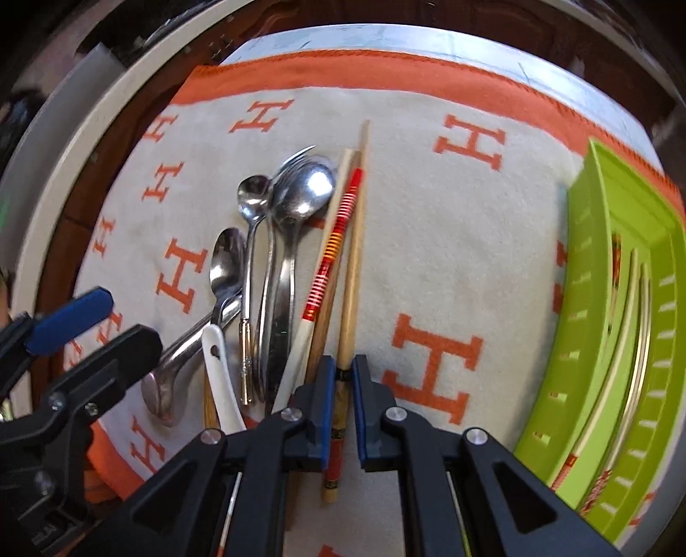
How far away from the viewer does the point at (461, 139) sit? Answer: Approx. 14.2cm
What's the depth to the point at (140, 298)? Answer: Approx. 16.6cm
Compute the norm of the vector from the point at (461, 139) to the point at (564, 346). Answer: Approx. 14.4cm
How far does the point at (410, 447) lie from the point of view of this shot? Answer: Approx. 6.4cm
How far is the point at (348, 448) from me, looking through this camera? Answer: Approx. 11.8cm
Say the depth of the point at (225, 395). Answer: Approx. 11.3cm
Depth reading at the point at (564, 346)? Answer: Approx. 10.0cm
